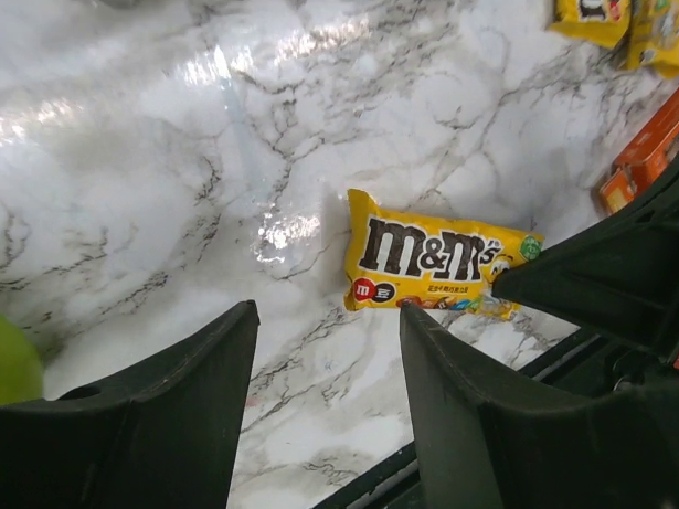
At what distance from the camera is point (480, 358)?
0.09 metres

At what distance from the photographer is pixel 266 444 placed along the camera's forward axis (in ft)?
0.79

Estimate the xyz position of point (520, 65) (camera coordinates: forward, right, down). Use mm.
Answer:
(263, 111, -116)

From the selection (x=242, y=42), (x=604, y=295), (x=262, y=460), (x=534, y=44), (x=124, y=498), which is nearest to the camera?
(x=124, y=498)

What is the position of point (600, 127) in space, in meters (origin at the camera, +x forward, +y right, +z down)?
(0.308, 0.189, -0.092)

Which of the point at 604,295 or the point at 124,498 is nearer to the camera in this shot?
the point at 124,498

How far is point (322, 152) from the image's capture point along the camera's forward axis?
21.8cm

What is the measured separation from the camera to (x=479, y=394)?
72mm

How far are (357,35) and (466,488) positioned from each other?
204mm

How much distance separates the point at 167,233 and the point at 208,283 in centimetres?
3.0

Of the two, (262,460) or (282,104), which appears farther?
(262,460)

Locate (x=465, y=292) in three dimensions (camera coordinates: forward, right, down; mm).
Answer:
(234, 69, 20)

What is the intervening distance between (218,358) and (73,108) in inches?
4.98

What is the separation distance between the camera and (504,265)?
0.780 ft

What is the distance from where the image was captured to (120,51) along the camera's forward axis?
17.0cm

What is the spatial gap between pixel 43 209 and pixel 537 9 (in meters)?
0.28

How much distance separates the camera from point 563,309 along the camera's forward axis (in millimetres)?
226

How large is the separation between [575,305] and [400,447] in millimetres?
147

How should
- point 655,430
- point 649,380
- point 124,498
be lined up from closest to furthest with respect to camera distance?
point 655,430 < point 124,498 < point 649,380

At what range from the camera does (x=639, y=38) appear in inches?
11.26

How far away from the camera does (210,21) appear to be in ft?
0.60

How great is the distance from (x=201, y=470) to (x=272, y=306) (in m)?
0.13

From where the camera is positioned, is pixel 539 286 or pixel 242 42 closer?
pixel 242 42
